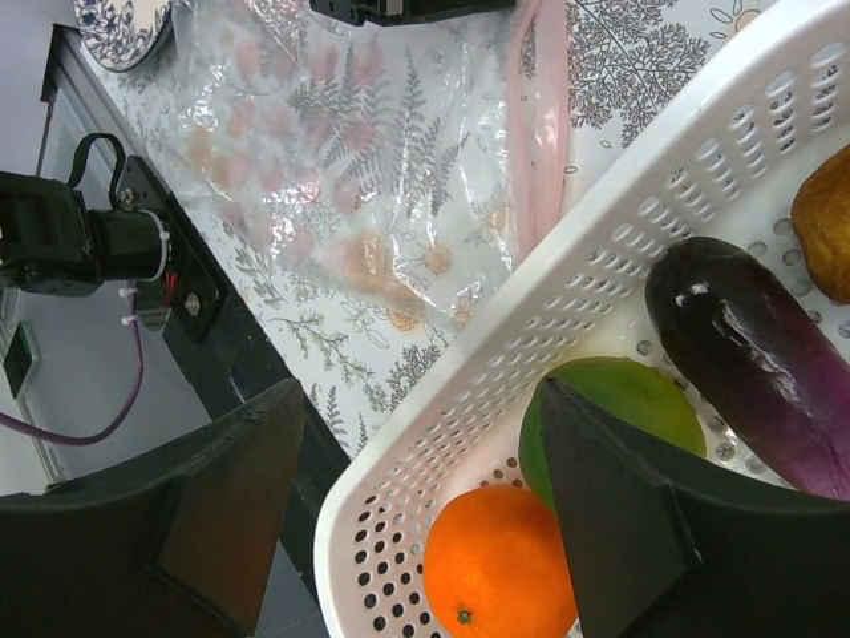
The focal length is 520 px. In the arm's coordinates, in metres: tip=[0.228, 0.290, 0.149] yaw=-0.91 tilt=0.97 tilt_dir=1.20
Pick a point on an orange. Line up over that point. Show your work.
Orange: at (494, 565)
Going straight down, the gripper lands at: (574, 349)
Gap right in the image ≈ -0.013 m
Gap up in the image ≈ -0.089 m
Image right, in the arm's axes = (cos(yaw), sin(yaw)) = (cos(-0.91), sin(-0.91)) = (0.614, -0.790)
Image up, in the arm's axes = (-sin(yaw), cos(yaw)) = (0.790, 0.614)
Move = gap right · image right + gap up · image up = -0.013 · (0.614, -0.790) + (-0.089) · (0.790, 0.614) = (-0.078, -0.044) m
New position = tip + move = (0.228, 0.290) + (-0.078, -0.044) = (0.150, 0.246) m
Distance to move = √((-0.078)² + (-0.044)²) = 0.090 m
Lined up to begin with (within 0.02 m)? 0.090 ≥ 0.02, so no
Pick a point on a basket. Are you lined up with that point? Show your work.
Basket: at (719, 166)
Going straight down, the gripper lands at: (574, 349)
Gap right in the image ≈ 0.061 m
Gap up in the image ≈ 0.069 m
Image right, in the arm's axes = (cos(yaw), sin(yaw)) = (cos(-0.91), sin(-0.91)) = (0.614, -0.790)
Image up, in the arm's axes = (-sin(yaw), cos(yaw)) = (0.790, 0.614)
Move = gap right · image right + gap up · image up = 0.061 · (0.614, -0.790) + 0.069 · (0.790, 0.614) = (0.092, -0.006) m
New position = tip + move = (0.228, 0.290) + (0.092, -0.006) = (0.320, 0.284) m
Distance to move = √(0.092² + (-0.006)²) = 0.092 m
Lined up (within 0.02 m)? 0.092 ≥ 0.02, so no
